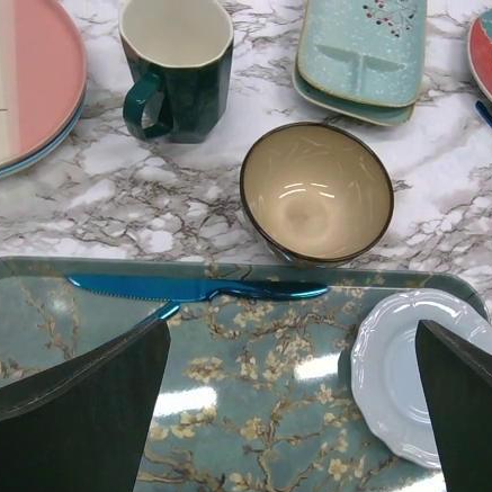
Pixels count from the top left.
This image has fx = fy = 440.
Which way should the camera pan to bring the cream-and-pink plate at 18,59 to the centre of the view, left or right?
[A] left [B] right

[A]

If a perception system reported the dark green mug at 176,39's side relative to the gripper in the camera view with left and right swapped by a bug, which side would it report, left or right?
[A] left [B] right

[B]

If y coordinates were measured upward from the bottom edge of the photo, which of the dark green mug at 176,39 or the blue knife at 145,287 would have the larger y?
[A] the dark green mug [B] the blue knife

[A]

